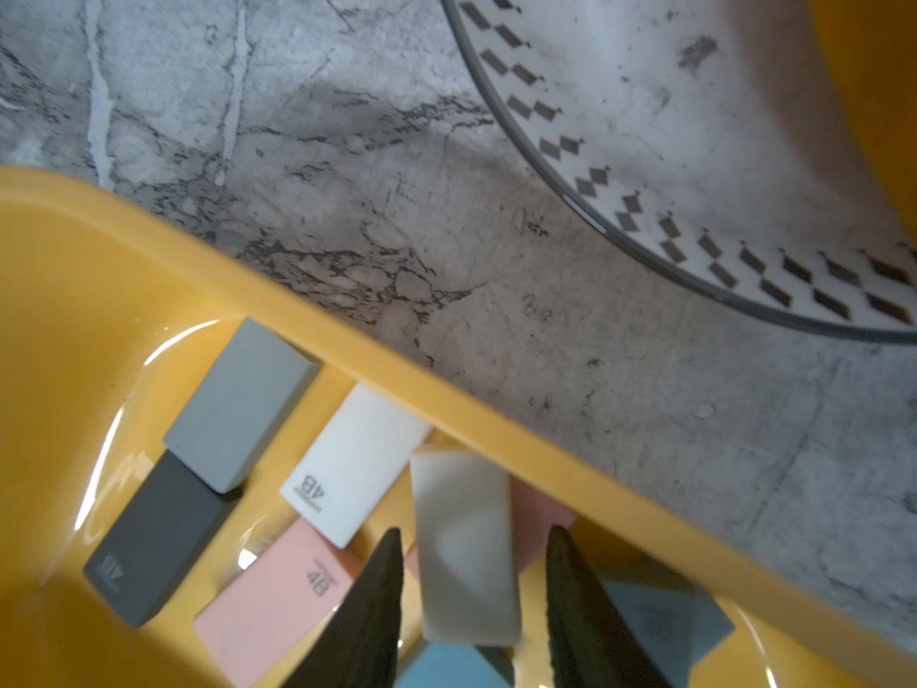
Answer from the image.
Does the pink eraser at <535, 516> sit on the left-hand side of the gripper in this picture? Answer yes or no.
no
